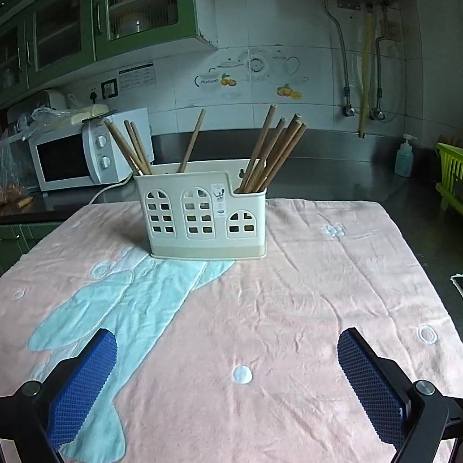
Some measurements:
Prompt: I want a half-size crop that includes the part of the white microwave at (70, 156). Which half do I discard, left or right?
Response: right

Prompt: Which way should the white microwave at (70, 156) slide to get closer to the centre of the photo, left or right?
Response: right

